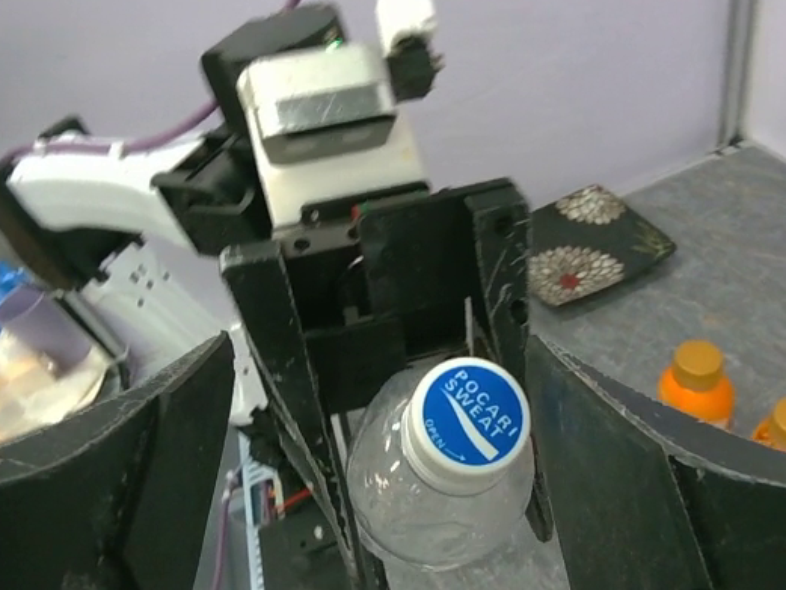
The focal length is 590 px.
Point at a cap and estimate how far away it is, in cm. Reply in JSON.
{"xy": [466, 426], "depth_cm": 14.1}
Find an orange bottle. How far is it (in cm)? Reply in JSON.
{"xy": [694, 384], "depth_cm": 51.2}
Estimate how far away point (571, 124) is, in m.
0.868
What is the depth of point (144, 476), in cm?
9.4
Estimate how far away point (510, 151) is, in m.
0.870
